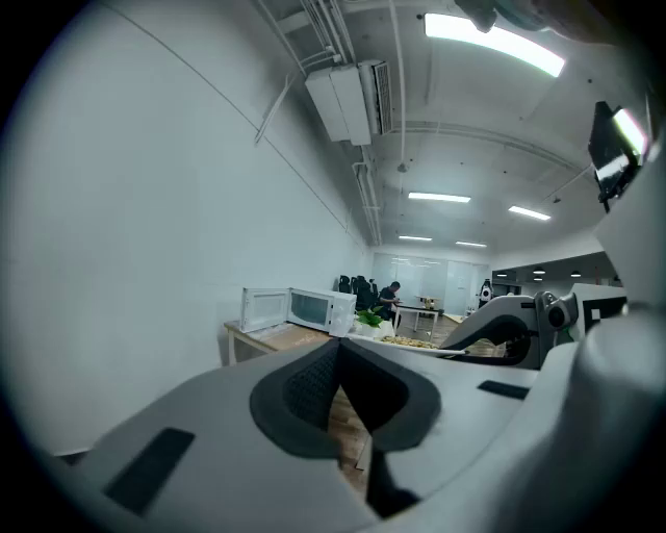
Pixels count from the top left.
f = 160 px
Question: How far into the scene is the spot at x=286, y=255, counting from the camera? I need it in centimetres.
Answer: Around 153.3 centimetres.

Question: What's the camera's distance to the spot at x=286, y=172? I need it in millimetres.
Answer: Around 1330 millimetres.

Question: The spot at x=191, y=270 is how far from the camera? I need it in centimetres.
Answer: Around 68.7 centimetres.

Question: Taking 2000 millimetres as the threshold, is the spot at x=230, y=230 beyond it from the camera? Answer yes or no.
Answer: No.

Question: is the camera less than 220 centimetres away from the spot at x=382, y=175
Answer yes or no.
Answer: No.

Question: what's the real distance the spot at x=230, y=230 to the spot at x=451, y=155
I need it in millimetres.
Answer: Around 3704 millimetres.

